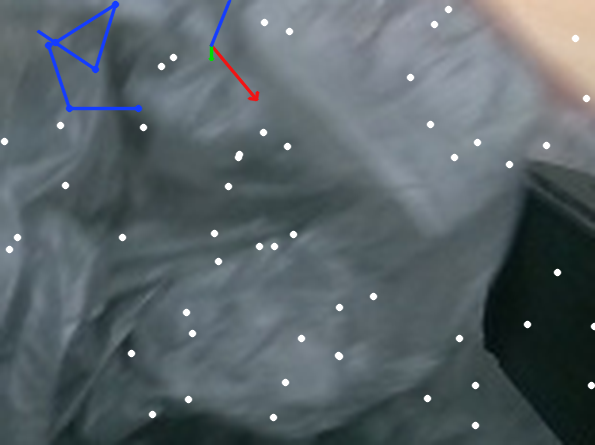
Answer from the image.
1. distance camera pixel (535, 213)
From the viewpoint of this photo, pixel (535, 213) is 9.6 cm away.
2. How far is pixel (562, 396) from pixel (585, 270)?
Pixel (562, 396) and pixel (585, 270) sit about 1.3 cm from each other.
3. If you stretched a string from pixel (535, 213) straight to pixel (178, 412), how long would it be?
The real-world distance between pixel (535, 213) and pixel (178, 412) is approximately 5.1 cm.
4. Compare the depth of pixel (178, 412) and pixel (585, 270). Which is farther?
Checking pixel (178, 412) against pixel (585, 270), the farther from the camera turns out to be pixel (178, 412).
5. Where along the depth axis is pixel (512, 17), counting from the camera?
The camera is separated from pixel (512, 17) by 17.6 cm.
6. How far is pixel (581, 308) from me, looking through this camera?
The range from the camera to pixel (581, 308) is 8.9 cm.
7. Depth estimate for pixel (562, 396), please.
Relative to the camera, pixel (562, 396) sits at a depth of 9.2 cm.
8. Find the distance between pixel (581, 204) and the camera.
Looking through the camera, pixel (581, 204) is about 9.1 cm away.
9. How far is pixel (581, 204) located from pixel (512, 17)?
The estimated distance from pixel (512, 17) to pixel (581, 204) is 9.4 cm.
